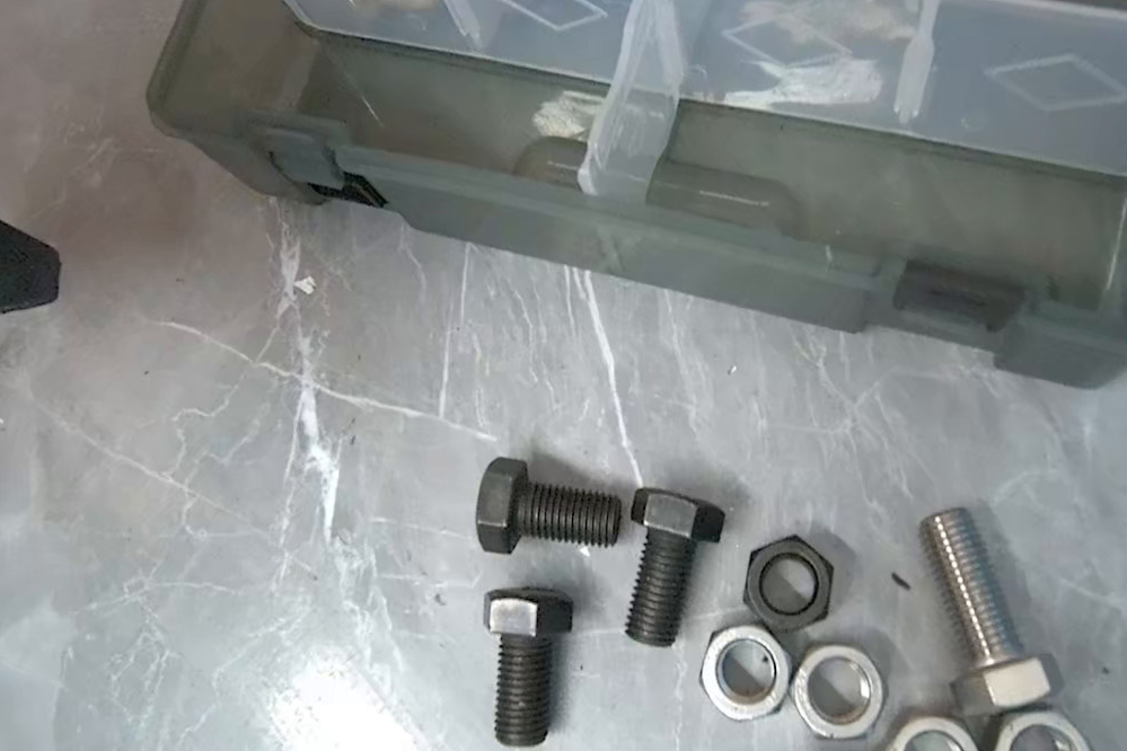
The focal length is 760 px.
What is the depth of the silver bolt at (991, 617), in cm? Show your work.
Physical span ≈ 4.8 cm
Opposite edges: (971, 515), (1010, 710)
Span in the image = √((1010 − 971)² + (710 − 515)²) = 199 px
Distance = focal length × physical span / span in the image = 760 × 4.8 / 199 = 18.3 cm
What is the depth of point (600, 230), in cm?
20.5
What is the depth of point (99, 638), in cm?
25.7
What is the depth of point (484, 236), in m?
0.242
